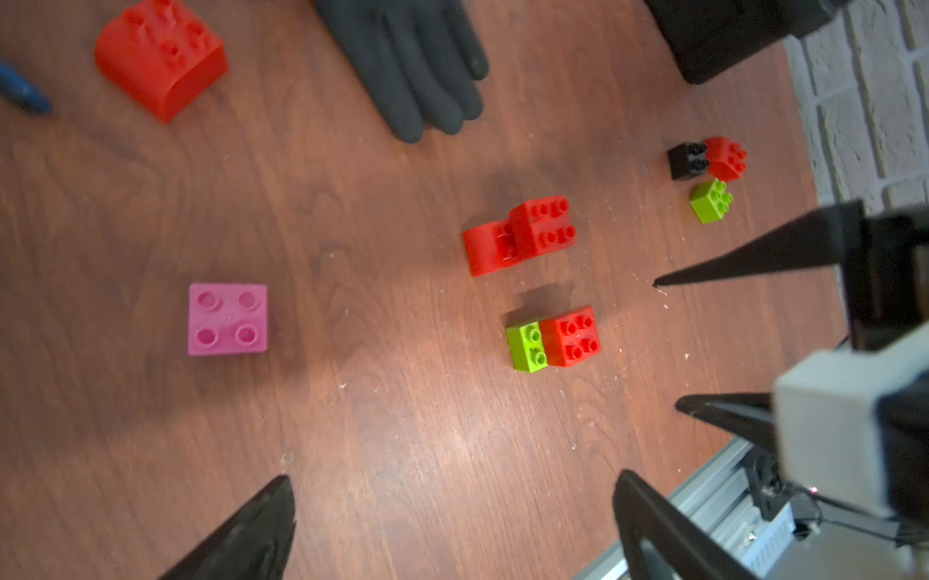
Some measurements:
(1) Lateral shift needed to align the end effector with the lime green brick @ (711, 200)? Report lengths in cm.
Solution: right by 27.8 centimeters
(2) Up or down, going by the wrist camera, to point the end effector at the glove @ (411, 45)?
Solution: up
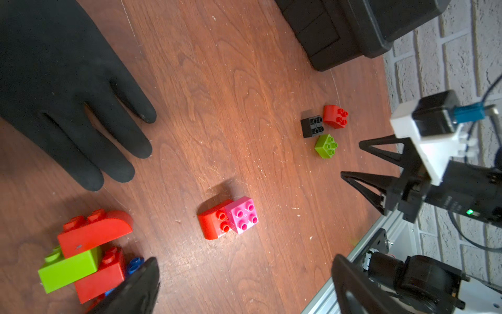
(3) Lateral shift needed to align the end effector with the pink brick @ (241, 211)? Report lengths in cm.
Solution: left by 0.7 centimeters
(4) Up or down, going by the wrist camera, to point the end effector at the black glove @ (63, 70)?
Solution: up
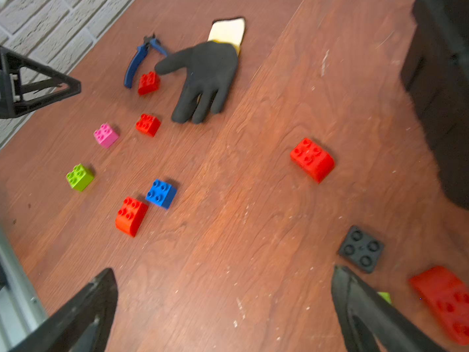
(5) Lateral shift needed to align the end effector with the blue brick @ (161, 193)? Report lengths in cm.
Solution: left by 9.6 centimeters
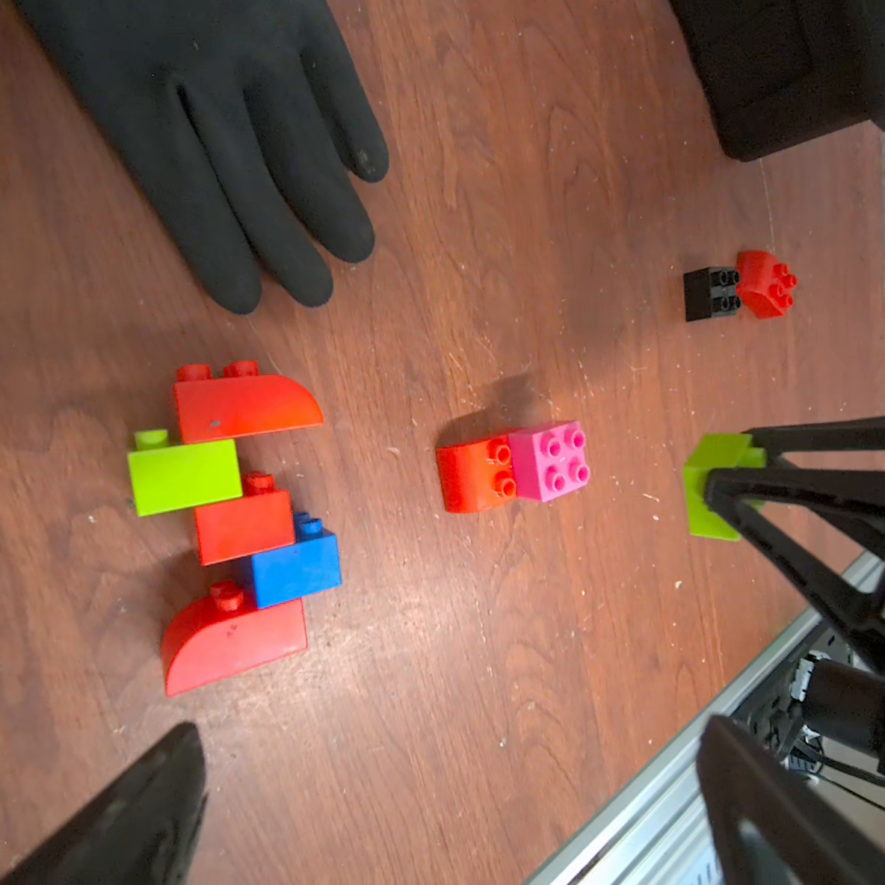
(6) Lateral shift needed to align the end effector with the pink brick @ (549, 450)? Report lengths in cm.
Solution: right by 4.5 centimeters
